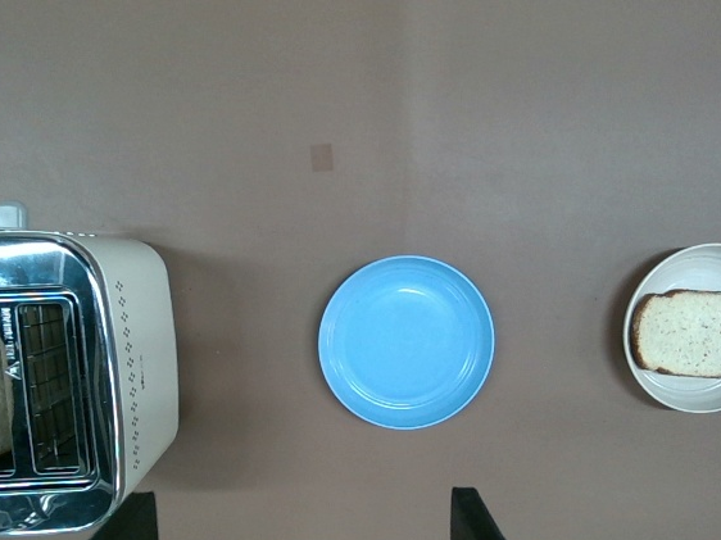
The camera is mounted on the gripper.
In a left-right flipped copy of this image, is the gripper to the right or left of the toaster? left
Suppose the toaster gets bumped rightward in the photo. Does that move it toward the centre? yes
